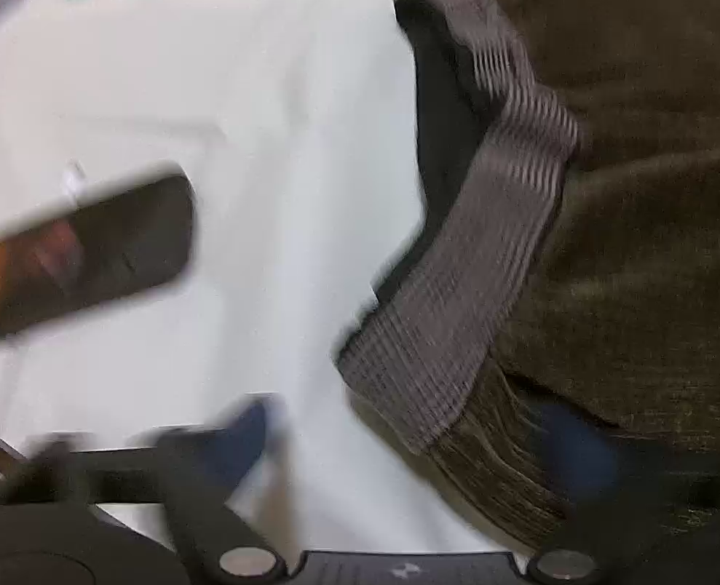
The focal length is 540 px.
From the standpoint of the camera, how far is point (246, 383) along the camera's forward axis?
0.731 ft

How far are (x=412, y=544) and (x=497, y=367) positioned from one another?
7.1 cm

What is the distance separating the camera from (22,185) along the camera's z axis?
32.7 centimetres

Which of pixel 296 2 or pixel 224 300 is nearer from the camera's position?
pixel 224 300

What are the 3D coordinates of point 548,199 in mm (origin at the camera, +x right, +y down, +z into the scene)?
(74, -37, 204)

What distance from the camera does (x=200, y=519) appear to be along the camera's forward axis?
74 mm

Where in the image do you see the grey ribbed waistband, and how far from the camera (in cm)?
(484, 223), 19.8 cm

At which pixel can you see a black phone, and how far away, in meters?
(76, 257), 0.274 meters

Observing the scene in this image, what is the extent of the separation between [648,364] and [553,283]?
0.05m

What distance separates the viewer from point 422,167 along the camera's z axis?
9.94 inches

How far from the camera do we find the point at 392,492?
190 millimetres

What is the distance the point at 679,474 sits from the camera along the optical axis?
7.6 cm

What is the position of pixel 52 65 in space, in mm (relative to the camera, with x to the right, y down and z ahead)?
(-290, -203, 413)

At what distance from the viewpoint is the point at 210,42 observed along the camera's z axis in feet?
1.21

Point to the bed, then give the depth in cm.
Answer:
[206, 78], 34.3 cm

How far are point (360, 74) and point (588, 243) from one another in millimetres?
186

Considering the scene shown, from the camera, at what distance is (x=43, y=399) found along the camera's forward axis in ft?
0.78

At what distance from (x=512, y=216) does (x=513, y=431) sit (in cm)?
8.2

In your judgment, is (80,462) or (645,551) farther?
(80,462)

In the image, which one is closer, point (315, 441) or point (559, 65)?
point (315, 441)
